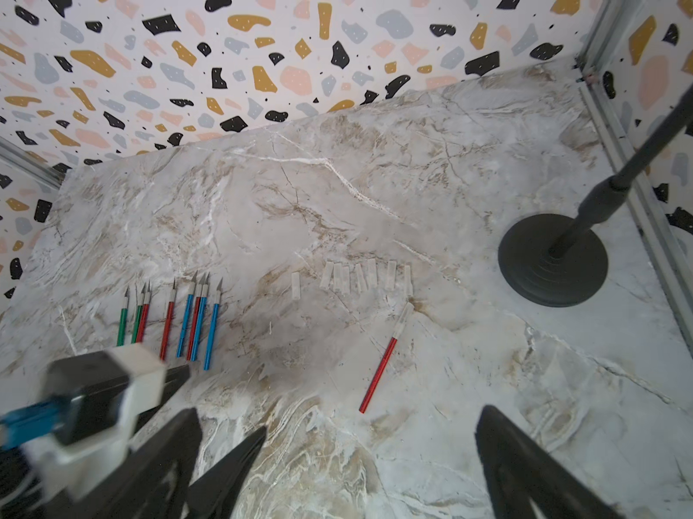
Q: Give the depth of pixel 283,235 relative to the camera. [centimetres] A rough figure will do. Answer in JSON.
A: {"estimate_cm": 49}
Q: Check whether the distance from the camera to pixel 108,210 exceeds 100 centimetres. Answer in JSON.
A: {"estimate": false}
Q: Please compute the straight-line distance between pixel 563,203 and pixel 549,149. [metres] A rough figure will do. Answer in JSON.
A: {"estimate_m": 0.09}
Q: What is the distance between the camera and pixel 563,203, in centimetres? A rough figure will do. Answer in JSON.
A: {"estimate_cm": 40}
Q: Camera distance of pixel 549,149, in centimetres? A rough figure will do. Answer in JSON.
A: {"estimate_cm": 43}
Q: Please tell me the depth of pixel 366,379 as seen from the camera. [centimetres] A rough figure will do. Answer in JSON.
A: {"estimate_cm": 38}
